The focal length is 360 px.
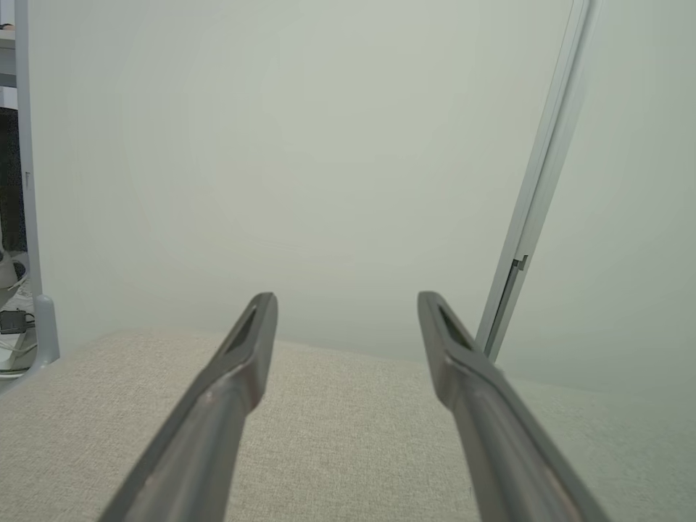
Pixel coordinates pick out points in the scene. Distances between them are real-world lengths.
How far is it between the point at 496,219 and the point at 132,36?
2.337ft

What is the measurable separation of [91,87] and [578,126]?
0.841 m

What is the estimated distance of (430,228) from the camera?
2.242ft

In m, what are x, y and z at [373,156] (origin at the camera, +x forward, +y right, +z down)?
(0.639, 0.046, -0.187)

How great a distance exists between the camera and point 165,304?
74.4 cm

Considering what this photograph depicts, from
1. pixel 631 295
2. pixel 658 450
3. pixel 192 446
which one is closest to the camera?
pixel 192 446

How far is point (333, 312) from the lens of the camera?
745mm

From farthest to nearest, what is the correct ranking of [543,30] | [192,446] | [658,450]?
[543,30]
[658,450]
[192,446]

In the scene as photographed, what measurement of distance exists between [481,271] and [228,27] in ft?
2.075

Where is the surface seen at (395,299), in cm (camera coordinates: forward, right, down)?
(73.5, 9.7, 7.8)

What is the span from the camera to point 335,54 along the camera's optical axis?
582 mm

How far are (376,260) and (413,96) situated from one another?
0.306m

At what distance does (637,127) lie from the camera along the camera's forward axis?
586 mm

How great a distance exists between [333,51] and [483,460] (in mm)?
645

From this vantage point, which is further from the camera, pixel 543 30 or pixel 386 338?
pixel 386 338

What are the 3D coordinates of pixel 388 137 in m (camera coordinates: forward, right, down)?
(0.626, 0.071, -0.218)

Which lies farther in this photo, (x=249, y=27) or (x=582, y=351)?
(x=582, y=351)

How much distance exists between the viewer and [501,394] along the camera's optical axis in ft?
0.228

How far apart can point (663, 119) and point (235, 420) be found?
800 mm

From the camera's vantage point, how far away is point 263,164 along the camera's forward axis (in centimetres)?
64.6

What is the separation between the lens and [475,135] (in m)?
0.619

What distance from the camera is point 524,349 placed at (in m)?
0.774
